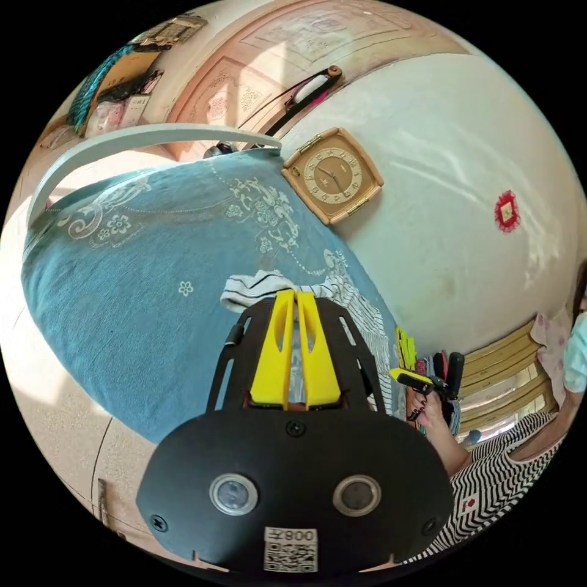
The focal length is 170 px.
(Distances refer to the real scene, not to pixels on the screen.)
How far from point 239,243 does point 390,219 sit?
49.29 inches

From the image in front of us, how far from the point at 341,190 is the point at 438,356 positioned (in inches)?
93.36

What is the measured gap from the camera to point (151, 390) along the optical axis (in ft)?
0.751

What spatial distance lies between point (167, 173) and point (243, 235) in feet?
1.225

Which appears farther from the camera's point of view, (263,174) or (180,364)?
(263,174)

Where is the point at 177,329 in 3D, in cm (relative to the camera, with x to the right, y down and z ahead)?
(-25.0, 6.5, 31.5)

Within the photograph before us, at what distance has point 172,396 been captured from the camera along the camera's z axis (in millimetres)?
254

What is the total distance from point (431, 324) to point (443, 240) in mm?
1137

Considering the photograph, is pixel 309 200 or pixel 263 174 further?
pixel 309 200

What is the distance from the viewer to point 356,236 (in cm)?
137.1

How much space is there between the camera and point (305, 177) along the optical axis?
1023 millimetres

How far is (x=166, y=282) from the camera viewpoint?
0.326 meters

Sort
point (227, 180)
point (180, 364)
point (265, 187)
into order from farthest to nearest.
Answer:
point (265, 187) > point (227, 180) > point (180, 364)

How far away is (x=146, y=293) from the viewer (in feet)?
0.935

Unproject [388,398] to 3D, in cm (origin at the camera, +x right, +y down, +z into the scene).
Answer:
(63.4, 67.9, 95.4)

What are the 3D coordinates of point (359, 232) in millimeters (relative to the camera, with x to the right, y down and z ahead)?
(542, -562, 1340)

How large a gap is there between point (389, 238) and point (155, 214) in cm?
155.0

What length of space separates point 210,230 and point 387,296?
1757mm

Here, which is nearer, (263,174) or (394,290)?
(263,174)

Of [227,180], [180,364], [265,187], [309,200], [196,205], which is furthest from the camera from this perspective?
[309,200]

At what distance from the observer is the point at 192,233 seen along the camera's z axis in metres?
0.415

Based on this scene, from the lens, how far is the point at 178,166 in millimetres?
443

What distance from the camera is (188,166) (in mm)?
473
